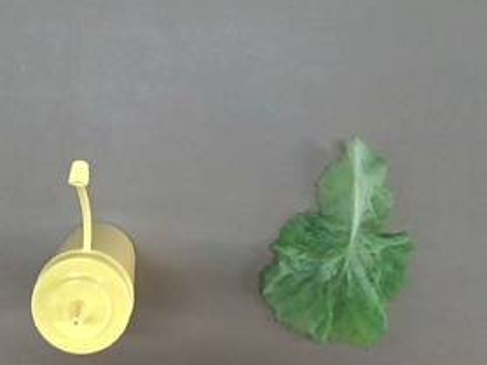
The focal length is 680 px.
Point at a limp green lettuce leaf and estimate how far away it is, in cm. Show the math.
Location: (336, 271)
Endpoints: (306, 332), (384, 174)
Apparent span = sqrt((384 - 306)**2 + (332 - 174)**2) = 176 px
Physical span ~ 14.7 cm
Depth = focal length * physical span / apparent span = 680 * 14.7 / 176 = 56.8 cm
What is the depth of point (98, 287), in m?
0.41
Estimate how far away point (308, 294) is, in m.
0.56
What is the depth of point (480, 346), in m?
0.57
